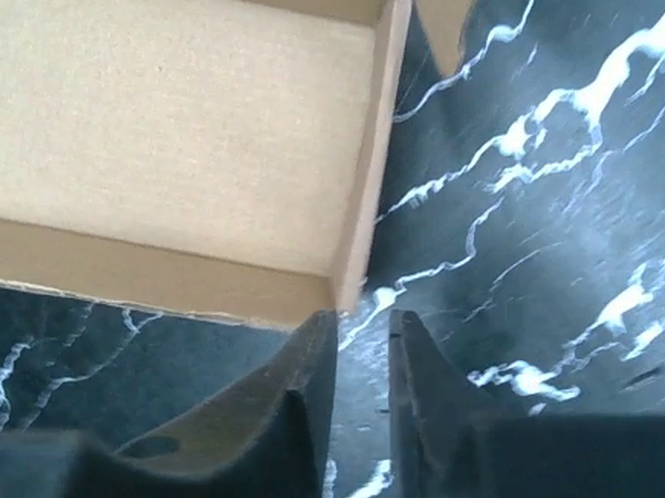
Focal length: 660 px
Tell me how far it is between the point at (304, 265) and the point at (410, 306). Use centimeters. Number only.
4.0

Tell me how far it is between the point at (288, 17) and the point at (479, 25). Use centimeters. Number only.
6.5

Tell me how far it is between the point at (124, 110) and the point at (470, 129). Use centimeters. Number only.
12.0

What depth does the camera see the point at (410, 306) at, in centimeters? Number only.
22.8

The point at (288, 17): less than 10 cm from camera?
nope

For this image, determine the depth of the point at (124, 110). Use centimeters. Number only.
23.8

